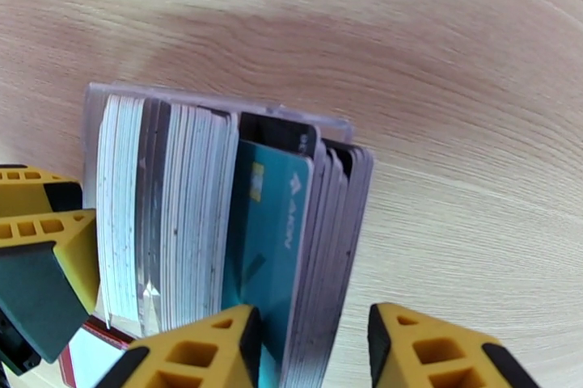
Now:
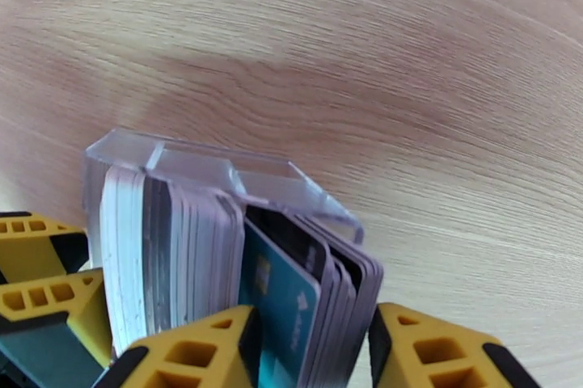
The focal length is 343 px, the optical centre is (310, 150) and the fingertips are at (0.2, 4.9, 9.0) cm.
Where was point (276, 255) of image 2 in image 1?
[269, 152]
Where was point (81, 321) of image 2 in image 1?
[68, 252]
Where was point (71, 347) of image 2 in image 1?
[56, 283]
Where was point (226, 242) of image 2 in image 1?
[218, 144]
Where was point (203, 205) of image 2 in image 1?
[198, 109]
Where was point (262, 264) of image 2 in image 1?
[256, 171]
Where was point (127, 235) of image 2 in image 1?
[123, 156]
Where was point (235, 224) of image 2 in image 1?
[230, 123]
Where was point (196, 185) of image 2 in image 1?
[193, 100]
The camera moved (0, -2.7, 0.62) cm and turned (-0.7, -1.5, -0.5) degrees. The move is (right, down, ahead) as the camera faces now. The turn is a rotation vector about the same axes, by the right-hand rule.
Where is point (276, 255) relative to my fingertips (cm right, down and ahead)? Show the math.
Match in image 1: (269, 152)
Lens distortion: small
Without the rotation = (269, 152) rotated by (0.7, 1.5, 0.5) degrees = (278, 147)
Parallax in y = 147 - 255 = -108 px
Pixels from centre = 147 - 150 = -3 px
Depth = (focal length · move down - pixels from centre · move ahead) / parallax = (343 · (-2.7) - (-3) · 0.62) / (-108) = (-926.1 - (-1.86)) / (-108) = -924.24 / (-108) = 8.6 cm
Right of the camera = (x - centre x) · depth / focal length = (276 - 310) · 8.6 / 343 = -0.9 cm
Down from the camera = (y - centre y) · depth / focal length = (255 - 150) · 8.6 / 343 = 2.6 cm
From the fingertips = (right, down, depth) - fingertips = (-0.9, 2.6, 8.6) - (0.2, 4.9, 9.0) = (-1.1, -2.3, -0.4) cm
If I closed now, would that point be between the fingertips? no
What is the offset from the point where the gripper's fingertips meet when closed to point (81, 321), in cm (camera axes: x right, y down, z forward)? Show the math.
Match in image 1: (68, 252)
Lens distortion: too large to triangulate
Depth ≈ 8.6 cm
Right of the camera ≈ -8.1 cm
Down from the camera ≈ 6.0 cm
From the fingertips = (right, down, depth) - fingertips = (-8.1, 6.0, 8.6) - (0.2, 4.9, 9.0) = (-8.3, 1.1, -0.4) cm
If I closed now, would that point be between the fingertips? no
